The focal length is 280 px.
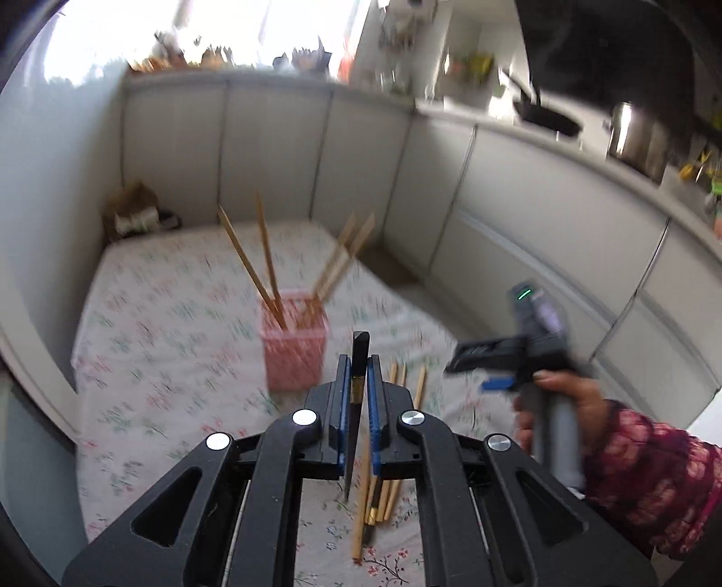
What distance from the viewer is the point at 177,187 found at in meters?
0.80

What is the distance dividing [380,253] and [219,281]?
1.00 m

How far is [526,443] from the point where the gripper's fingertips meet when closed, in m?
0.17

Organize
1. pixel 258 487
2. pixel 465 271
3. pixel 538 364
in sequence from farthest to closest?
pixel 465 271
pixel 538 364
pixel 258 487

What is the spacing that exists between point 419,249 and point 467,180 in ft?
1.27

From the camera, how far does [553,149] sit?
58.2 cm

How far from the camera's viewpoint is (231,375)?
0.32 metres

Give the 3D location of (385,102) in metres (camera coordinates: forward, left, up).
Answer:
(0.967, -0.103, 0.818)

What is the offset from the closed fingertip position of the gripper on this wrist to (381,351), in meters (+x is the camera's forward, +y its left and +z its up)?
(0.290, -0.033, -0.049)

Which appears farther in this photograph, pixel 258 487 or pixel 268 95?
pixel 268 95

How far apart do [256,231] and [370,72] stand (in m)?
1.36

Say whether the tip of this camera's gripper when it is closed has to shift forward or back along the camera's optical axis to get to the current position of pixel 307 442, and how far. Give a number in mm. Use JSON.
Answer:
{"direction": "back", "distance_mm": 61}

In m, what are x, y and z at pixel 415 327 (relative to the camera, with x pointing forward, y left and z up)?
(0.485, -0.097, -0.056)

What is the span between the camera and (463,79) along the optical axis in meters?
1.18

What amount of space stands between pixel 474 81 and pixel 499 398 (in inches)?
65.79

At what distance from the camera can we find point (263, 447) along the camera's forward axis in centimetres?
6.2

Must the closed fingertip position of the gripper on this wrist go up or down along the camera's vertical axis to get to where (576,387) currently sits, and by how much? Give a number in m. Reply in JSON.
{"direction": "down", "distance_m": 0.043}

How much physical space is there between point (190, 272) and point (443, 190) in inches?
36.38

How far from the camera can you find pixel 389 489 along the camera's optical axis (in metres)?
0.24

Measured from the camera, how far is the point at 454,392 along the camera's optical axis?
376mm

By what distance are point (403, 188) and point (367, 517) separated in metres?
1.25

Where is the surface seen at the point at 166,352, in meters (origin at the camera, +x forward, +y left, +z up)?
(0.314, 0.271, -0.079)

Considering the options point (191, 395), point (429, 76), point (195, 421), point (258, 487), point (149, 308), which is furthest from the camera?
point (429, 76)

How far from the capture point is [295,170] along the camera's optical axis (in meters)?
1.00

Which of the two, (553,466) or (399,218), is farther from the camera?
(399,218)

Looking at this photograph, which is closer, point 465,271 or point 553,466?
point 553,466

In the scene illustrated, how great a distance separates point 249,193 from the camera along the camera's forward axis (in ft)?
3.16
